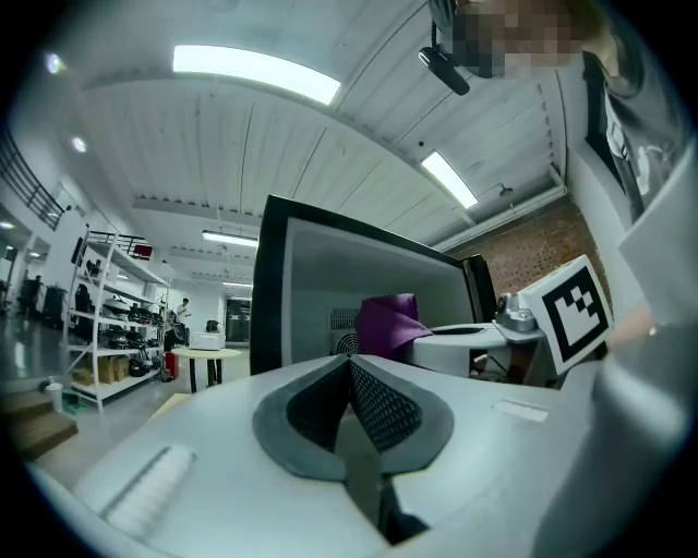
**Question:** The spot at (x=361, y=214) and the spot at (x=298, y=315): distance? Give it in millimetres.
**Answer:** ~2593 mm

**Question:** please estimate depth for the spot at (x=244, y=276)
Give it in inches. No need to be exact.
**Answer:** Approximately 155 in.

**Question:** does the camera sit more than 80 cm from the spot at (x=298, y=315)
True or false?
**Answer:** false

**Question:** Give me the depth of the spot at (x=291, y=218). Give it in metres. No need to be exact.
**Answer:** Somewhere near 0.14 m.

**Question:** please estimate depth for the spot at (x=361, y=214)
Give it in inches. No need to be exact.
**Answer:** It's 104 in away.

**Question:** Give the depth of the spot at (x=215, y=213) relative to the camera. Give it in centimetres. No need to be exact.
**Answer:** 202 cm.

